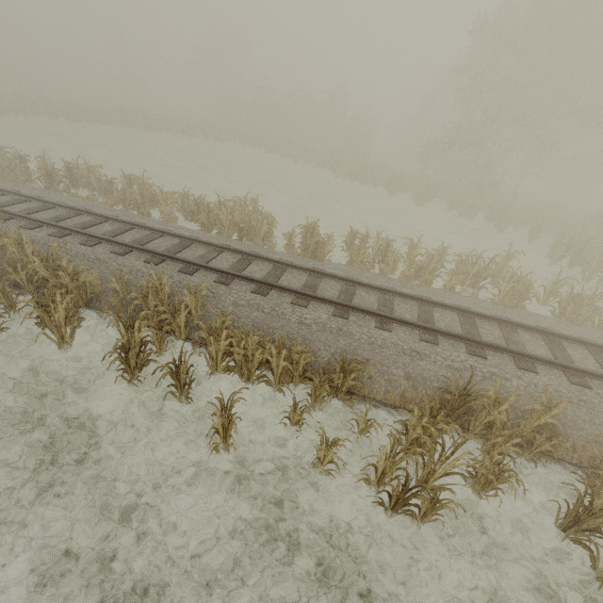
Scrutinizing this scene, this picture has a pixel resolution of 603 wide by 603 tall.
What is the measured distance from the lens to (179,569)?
14.6 feet

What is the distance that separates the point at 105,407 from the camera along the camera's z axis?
6.43m

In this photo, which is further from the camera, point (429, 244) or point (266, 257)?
point (429, 244)

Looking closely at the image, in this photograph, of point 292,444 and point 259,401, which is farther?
point 259,401

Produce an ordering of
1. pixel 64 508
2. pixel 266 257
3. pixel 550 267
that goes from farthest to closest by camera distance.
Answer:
pixel 550 267 > pixel 266 257 > pixel 64 508

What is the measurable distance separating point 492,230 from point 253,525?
22.9m

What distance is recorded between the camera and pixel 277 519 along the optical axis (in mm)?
5156

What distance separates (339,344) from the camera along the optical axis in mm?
7738

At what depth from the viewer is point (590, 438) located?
21.1ft

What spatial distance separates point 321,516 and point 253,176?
25966 mm

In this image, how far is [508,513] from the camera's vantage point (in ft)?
18.8

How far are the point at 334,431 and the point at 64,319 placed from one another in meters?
6.40

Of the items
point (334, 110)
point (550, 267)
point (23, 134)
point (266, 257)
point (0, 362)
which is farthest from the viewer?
point (334, 110)

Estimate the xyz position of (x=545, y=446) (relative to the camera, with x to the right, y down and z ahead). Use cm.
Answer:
(488, 290, 605)

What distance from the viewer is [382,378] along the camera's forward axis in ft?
23.5

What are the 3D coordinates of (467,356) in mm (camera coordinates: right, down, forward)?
(4298, 1425, 7793)

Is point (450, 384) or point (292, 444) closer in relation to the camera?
point (292, 444)

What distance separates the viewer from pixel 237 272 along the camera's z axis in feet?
30.4

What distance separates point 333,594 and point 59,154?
31.2 metres

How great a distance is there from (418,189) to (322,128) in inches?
916
